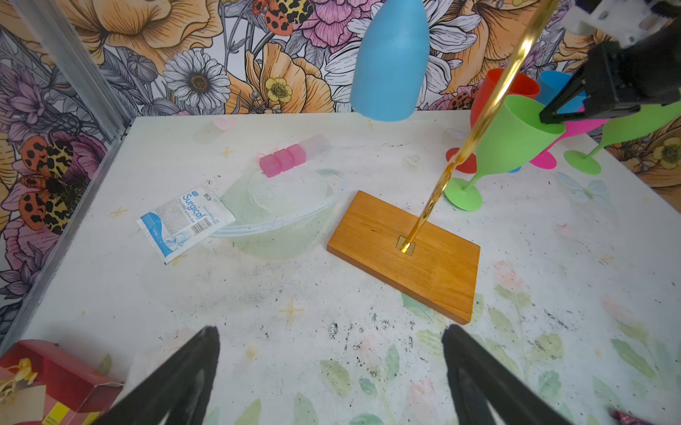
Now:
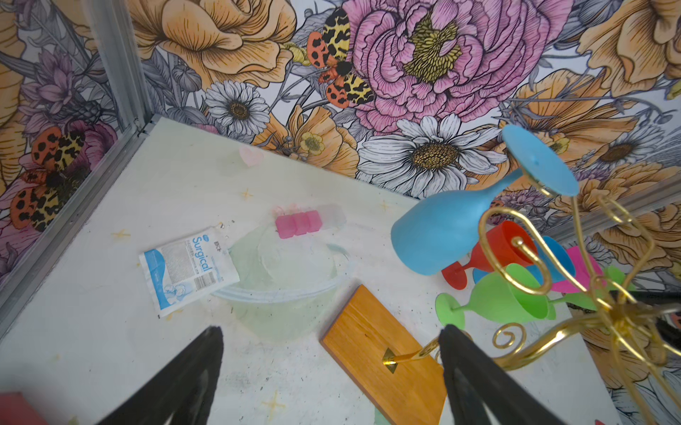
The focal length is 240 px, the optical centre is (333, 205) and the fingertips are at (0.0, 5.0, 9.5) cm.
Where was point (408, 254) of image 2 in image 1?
[371, 110]
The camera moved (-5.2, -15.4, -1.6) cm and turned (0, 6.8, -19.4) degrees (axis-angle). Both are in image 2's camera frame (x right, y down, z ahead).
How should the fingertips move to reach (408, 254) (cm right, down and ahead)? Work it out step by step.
Match in image 1: (371, 110)
Lens distortion: small
Without the rotation = (371, 110) rotated by (0, -6.8, 19.4) degrees = (371, 125)
Parallax in y = 125 - 254 = -129 px
Pixels from centre = 125 - 205 = -80 px
Depth = (focal length * move down - pixels from centre * move ahead) / parallax = (240 * (-15.4) - (-80) * (-1.6)) / (-129) = (-3696 - 128) / (-129) = -3824 / (-129) = 29.6 cm
Right of the camera ≈ 9.3 cm
Down from the camera ≈ 5.6 cm
From the fingertips = (right, down, depth) - fingertips = (9.3, 5.6, 29.6) - (0.0, 5.0, 9.5) = (9.3, 0.6, 20.1) cm
Is that point where the fingertips would close? no
